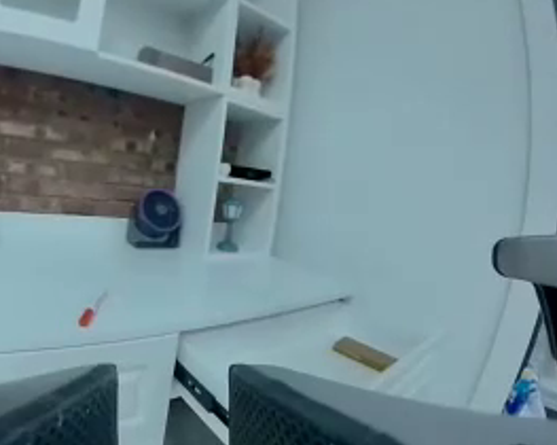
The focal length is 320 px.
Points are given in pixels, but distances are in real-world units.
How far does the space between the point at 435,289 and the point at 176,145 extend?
100.2 cm

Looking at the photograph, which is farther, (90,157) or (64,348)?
(90,157)

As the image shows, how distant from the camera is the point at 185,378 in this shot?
50.4 cm

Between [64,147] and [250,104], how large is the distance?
62.1 cm

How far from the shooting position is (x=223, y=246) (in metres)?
1.070

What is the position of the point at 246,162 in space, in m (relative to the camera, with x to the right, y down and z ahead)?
(-0.116, -0.234, 1.232)

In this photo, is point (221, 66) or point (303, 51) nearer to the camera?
point (221, 66)

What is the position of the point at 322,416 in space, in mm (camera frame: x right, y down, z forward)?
(12, 44, 71)

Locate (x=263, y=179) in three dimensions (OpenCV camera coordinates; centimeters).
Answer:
(-4.8, -15.2, 113.0)

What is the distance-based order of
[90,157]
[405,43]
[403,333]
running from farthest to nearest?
1. [405,43]
2. [90,157]
3. [403,333]

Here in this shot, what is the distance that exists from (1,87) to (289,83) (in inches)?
37.95

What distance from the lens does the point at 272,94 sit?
45.42 inches

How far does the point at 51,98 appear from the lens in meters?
0.771

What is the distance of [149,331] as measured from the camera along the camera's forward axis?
0.449 m

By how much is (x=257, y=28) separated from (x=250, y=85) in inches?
8.52

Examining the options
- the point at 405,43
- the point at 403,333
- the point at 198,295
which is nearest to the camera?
the point at 198,295

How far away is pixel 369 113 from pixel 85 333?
106.4cm

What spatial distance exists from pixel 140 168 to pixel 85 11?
59.5 cm

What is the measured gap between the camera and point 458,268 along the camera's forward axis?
3.066 feet

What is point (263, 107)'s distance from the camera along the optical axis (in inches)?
40.86

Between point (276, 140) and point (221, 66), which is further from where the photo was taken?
point (276, 140)

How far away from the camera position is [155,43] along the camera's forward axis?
3.094 feet

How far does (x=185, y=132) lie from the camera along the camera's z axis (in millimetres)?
1047
